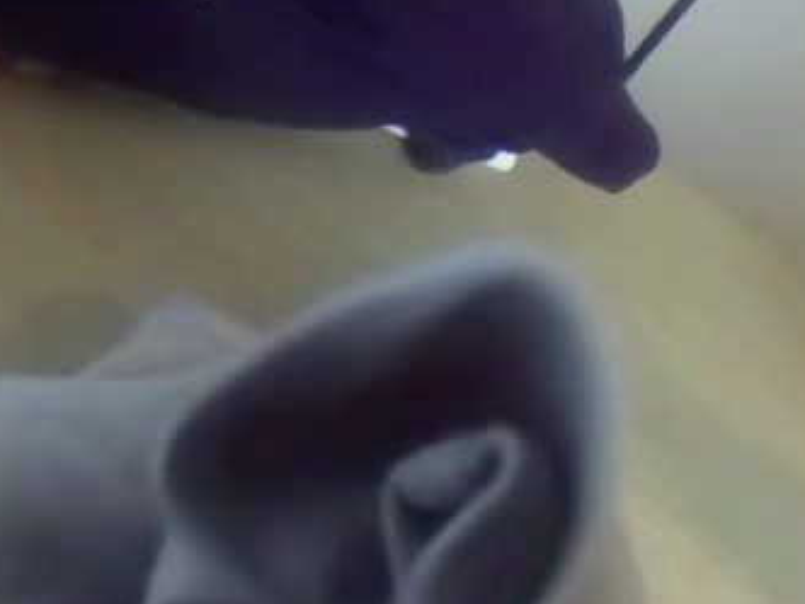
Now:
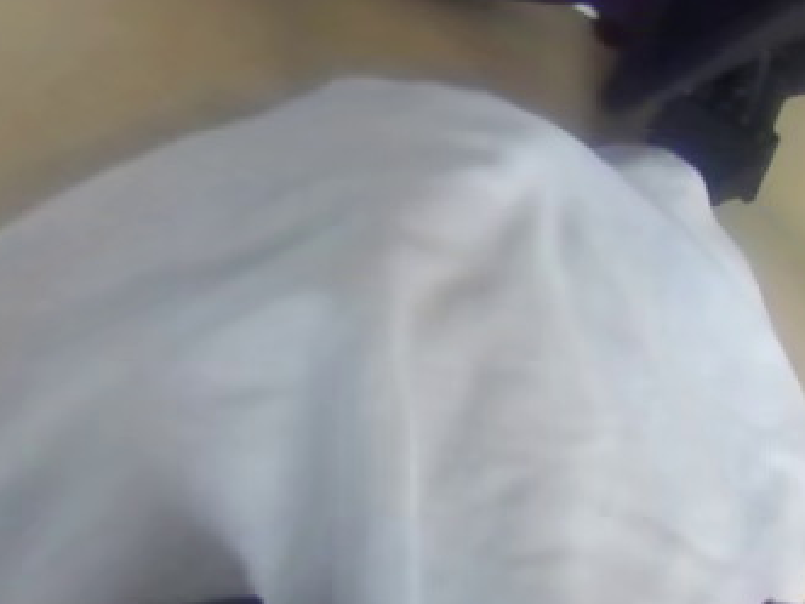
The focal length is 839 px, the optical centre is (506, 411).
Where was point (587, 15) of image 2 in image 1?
[397, 136]
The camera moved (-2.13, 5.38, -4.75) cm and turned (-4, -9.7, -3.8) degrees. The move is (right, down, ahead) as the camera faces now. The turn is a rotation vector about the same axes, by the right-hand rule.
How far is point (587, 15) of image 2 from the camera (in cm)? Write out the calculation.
Same point in image 1: (397, 136)
Lens distortion: too large to triangulate
Depth by eye ≈ 38.8 cm
